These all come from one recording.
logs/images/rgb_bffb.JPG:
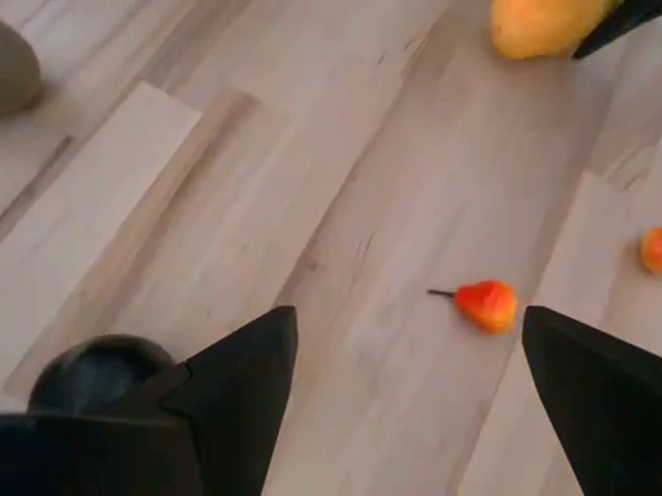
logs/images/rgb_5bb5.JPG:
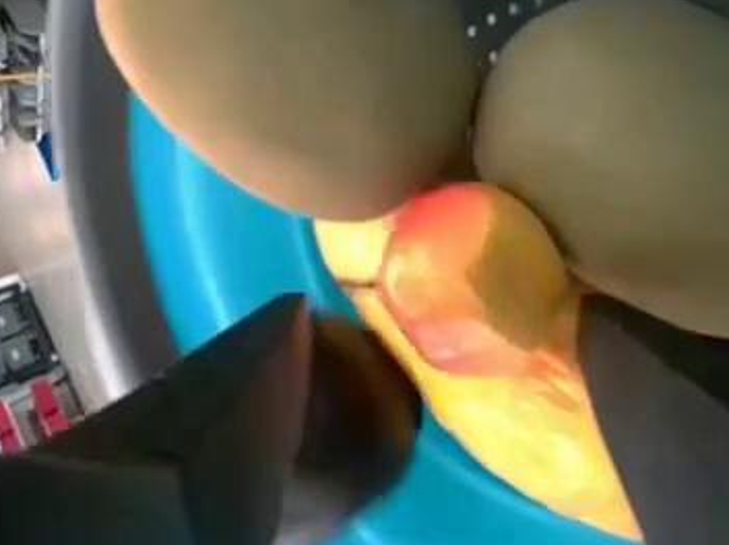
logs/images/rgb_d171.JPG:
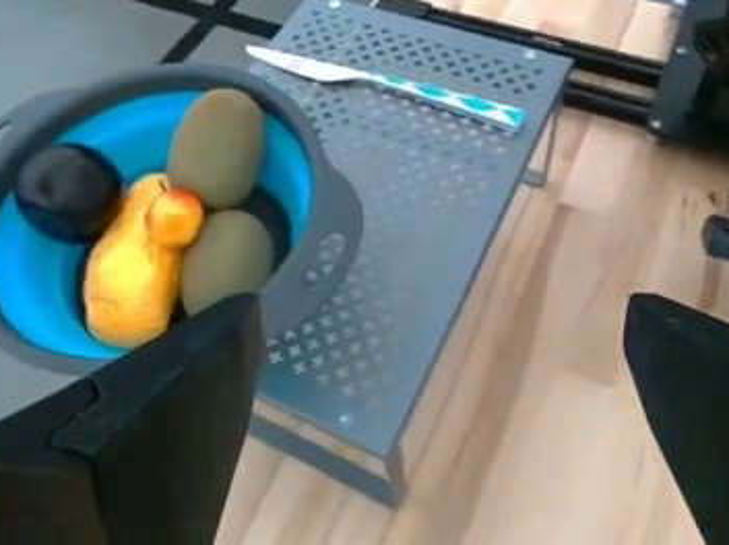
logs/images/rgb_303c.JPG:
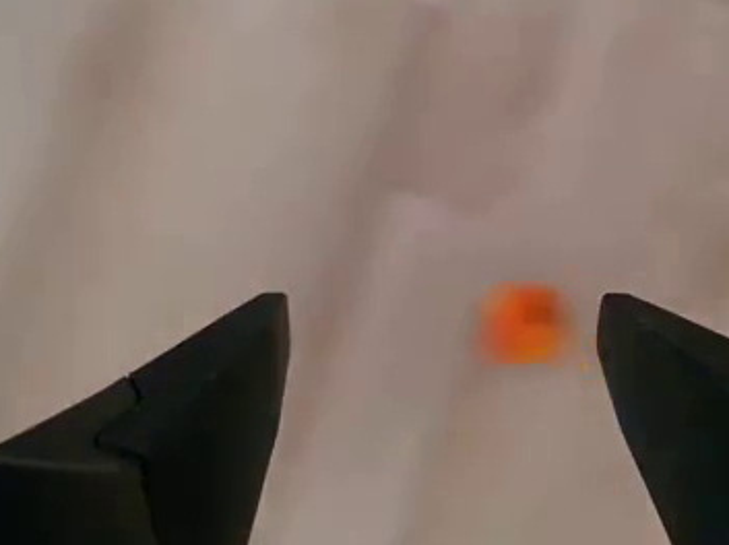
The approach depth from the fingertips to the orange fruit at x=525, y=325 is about 14.3 centimeters.
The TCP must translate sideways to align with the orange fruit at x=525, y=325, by 4.5 centimeters right.
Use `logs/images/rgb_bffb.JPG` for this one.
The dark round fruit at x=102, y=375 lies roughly 14.9 centimeters from the fingertips.
